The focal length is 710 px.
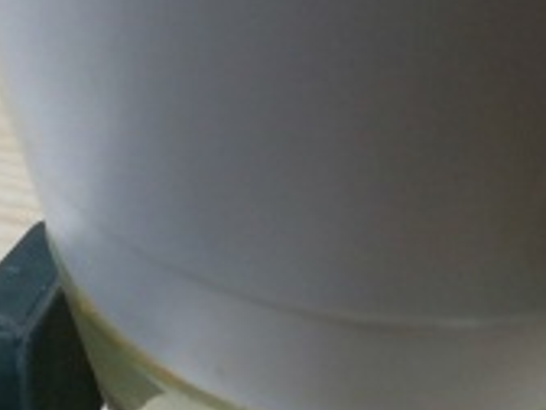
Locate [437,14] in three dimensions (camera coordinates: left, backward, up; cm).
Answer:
(-0.9, -3.7, 1.0)

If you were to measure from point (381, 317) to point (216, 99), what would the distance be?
0.072 ft

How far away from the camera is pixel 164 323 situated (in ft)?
0.204

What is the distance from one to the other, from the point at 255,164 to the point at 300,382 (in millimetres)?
24

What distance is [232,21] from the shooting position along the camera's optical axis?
40mm

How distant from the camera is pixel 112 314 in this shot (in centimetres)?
6.7

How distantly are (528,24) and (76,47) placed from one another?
0.028 metres

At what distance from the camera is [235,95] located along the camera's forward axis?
0.043 m

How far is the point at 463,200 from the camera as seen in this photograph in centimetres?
4.6

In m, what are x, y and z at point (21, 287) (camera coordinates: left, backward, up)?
(0.029, -0.080, -0.010)

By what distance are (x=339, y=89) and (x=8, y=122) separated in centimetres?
25.7

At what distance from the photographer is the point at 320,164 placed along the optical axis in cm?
4.5

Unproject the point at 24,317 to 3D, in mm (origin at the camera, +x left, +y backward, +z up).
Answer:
(26, -74, -12)

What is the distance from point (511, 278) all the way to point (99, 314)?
0.039m

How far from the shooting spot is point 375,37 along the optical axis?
3.8 centimetres

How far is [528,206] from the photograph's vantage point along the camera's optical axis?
0.047 metres

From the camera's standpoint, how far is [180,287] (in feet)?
0.190
